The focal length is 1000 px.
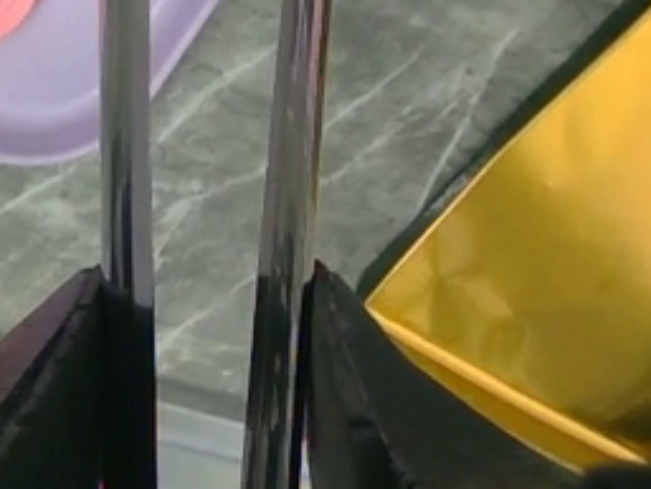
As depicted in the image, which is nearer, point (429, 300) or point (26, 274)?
point (26, 274)

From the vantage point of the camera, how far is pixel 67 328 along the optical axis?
0.117 meters

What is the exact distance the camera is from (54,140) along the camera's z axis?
0.257 m

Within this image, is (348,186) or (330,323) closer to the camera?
(330,323)

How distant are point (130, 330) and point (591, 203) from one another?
20.8cm

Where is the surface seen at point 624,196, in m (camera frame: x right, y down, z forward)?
(0.090, -0.015, 0.308)

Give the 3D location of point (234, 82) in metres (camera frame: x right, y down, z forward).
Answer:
(-0.025, -0.044, 0.265)

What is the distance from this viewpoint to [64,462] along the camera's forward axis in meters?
0.098

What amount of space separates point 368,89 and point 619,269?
109 mm

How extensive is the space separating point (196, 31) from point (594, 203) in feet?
0.451

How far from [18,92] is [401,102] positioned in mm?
104

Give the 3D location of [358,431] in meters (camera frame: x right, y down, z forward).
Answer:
(0.003, 0.016, 0.090)

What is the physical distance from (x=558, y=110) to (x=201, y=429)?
157 millimetres

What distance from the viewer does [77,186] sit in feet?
0.907

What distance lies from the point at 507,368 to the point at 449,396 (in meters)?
0.253

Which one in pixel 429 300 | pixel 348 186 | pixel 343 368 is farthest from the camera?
pixel 429 300

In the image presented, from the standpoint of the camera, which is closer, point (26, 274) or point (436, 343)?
point (26, 274)

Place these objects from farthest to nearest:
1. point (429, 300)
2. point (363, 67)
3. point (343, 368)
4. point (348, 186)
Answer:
point (429, 300)
point (348, 186)
point (363, 67)
point (343, 368)

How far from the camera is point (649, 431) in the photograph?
14.85 inches

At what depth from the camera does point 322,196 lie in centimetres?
29.2

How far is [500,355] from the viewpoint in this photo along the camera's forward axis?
341 mm

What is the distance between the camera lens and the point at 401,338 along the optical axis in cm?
32.4

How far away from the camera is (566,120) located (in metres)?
0.286
